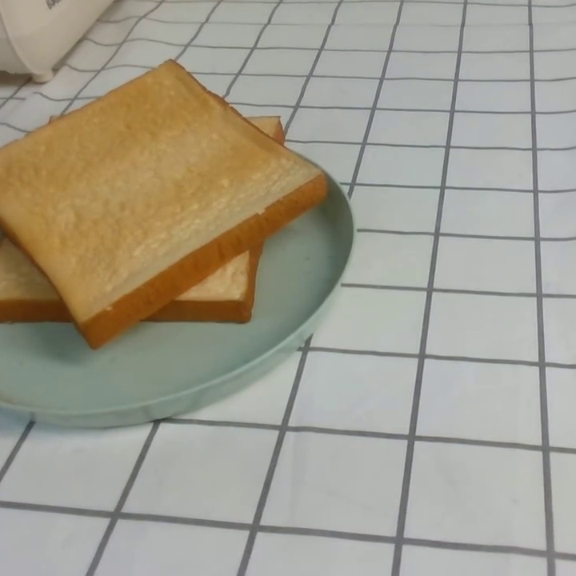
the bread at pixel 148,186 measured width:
10.8 cm
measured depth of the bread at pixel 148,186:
30.6 cm
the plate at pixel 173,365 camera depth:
29.0 cm
